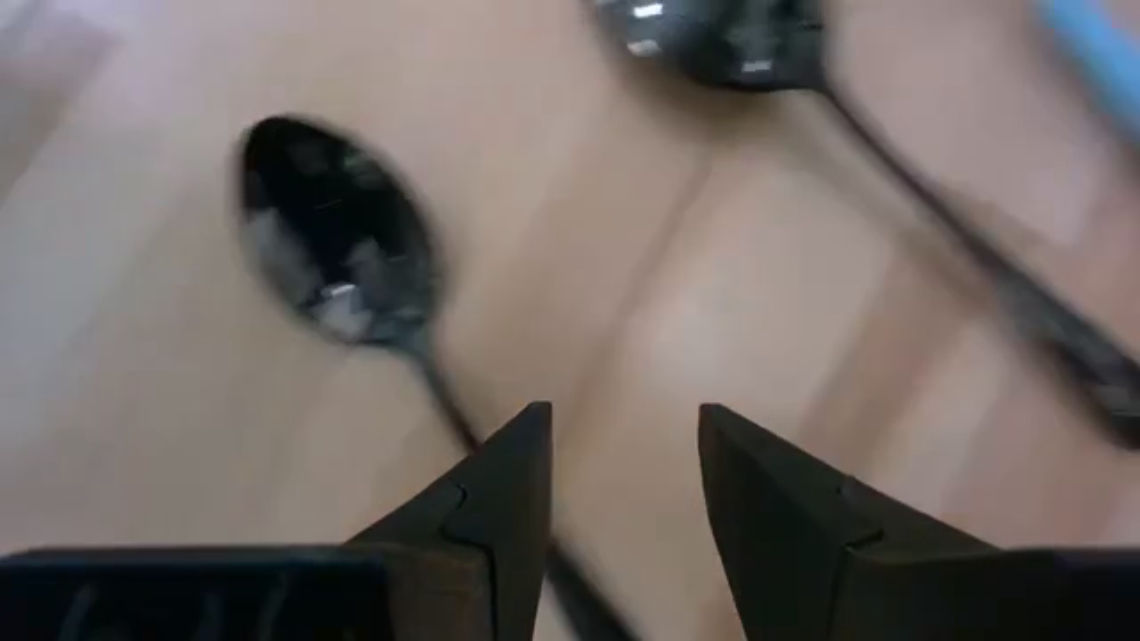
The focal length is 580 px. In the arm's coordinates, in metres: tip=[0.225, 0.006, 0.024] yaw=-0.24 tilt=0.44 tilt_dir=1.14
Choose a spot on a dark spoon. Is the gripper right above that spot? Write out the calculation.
Dark spoon: pixel (339, 232)
Going straight down, the gripper lands at: (603, 414)
Gap right in the image ≈ -0.062 m
Gap up in the image ≈ 0.042 m
Image right, in the arm's axes = (cos(yaw), sin(yaw)) = (cos(-0.24), sin(-0.24)) = (0.971, -0.238)
Image up, in the arm's axes = (-sin(yaw), cos(yaw)) = (0.238, 0.971)
Move = gap right × image right + gap up × image up = -0.062 × (0.971, -0.238) + 0.042 × (0.238, 0.971) = (-0.050, 0.056) m
Goal = tip + move = (0.225, 0.006) + (-0.050, 0.056) = (0.175, 0.062) m
Length of the move = √((-0.050)² + 0.056²) = 0.075 m
Lined up (within 0.02 m)? 0.075 ≥ 0.02, so no
